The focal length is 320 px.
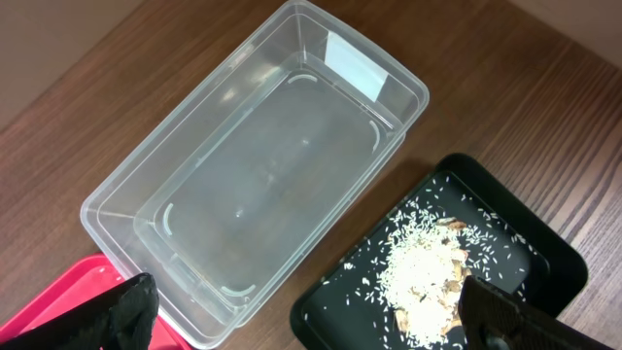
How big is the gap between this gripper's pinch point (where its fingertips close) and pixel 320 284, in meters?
0.279

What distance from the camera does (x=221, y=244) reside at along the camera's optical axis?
378mm

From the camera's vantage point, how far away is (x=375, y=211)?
379mm

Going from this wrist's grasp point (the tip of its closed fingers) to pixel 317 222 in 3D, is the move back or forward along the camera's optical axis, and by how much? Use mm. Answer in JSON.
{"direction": "forward", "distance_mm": 283}

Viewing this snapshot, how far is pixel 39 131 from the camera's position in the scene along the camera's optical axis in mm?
432

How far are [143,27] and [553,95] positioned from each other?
0.574 metres

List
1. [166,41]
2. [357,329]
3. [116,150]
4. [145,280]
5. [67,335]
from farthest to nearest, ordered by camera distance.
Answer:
[166,41] > [116,150] > [357,329] > [145,280] > [67,335]

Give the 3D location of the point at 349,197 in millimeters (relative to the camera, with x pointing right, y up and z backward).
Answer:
(37, -22, -285)

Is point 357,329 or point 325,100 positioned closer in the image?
point 357,329

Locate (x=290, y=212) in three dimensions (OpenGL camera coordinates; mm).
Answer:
(-22, -47, -383)

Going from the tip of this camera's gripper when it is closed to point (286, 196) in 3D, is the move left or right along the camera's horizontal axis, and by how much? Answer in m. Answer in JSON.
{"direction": "left", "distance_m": 0.027}

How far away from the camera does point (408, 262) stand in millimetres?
359

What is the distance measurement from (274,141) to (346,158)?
9.4cm

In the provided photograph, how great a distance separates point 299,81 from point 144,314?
37.5cm

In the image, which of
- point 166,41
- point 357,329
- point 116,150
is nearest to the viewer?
point 357,329

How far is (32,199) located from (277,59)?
1.208 ft

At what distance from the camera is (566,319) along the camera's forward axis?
0.337 metres

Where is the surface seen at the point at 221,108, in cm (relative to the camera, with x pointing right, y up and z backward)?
(-10.0, 7.5, -36.3)

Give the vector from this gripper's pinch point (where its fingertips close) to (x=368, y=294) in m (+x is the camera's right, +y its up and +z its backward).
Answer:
(0.069, -0.100, -0.259)

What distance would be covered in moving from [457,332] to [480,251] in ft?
0.305

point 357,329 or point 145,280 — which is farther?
point 357,329

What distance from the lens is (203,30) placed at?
0.456m

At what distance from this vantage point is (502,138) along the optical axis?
391 millimetres

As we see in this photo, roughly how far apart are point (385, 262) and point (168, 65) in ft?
1.289

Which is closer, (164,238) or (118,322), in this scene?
(118,322)

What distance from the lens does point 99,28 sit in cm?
46.7

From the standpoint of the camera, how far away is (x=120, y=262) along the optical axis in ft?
0.933
